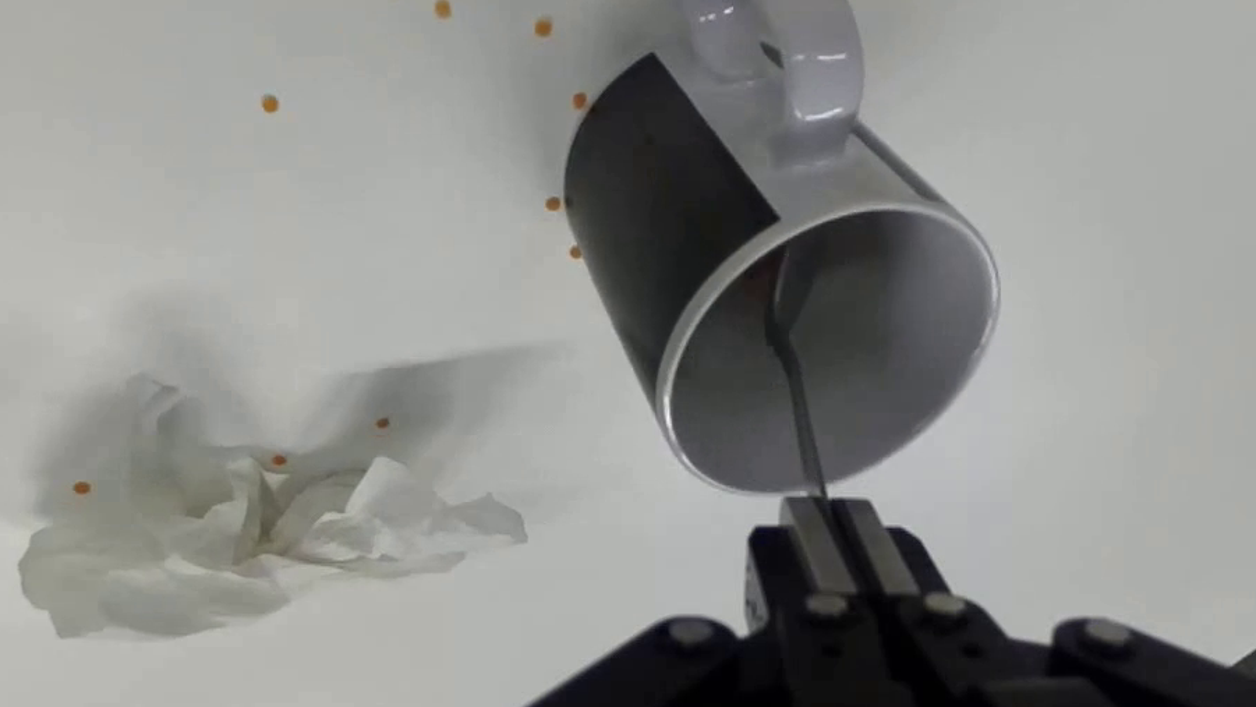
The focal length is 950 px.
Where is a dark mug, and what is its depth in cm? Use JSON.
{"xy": [732, 179], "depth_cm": 21.2}
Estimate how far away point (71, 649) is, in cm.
35.2
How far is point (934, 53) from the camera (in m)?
0.292
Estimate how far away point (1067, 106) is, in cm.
32.2
